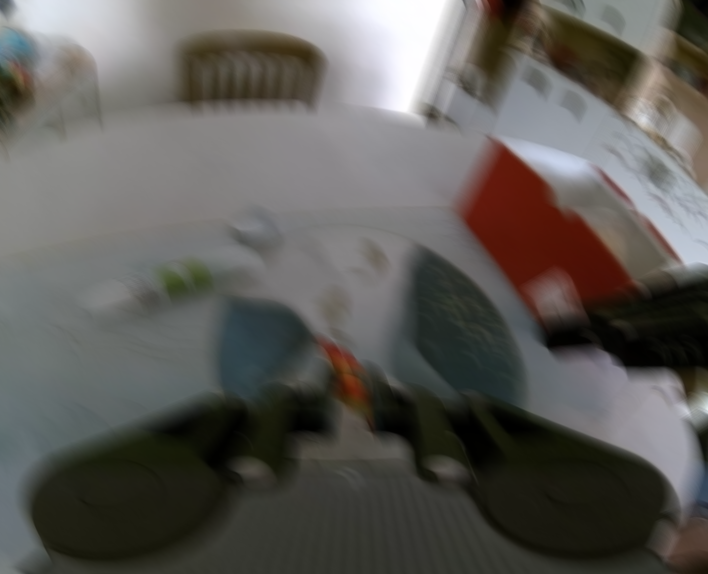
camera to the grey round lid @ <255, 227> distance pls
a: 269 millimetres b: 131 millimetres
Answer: a
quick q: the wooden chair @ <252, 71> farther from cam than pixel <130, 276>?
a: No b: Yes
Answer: b
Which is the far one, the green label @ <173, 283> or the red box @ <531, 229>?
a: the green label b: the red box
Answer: b
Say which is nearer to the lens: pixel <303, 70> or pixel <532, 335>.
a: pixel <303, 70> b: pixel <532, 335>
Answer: b
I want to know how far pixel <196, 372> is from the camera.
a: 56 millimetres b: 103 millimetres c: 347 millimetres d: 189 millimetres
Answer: d
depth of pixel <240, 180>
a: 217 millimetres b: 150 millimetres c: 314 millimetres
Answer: c
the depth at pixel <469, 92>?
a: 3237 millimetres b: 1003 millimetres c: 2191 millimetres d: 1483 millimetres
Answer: c
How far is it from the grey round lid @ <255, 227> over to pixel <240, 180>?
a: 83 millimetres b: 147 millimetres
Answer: a
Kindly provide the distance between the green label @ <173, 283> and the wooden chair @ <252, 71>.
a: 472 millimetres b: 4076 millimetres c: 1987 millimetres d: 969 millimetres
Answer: d
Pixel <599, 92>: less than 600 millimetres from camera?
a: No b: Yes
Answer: a
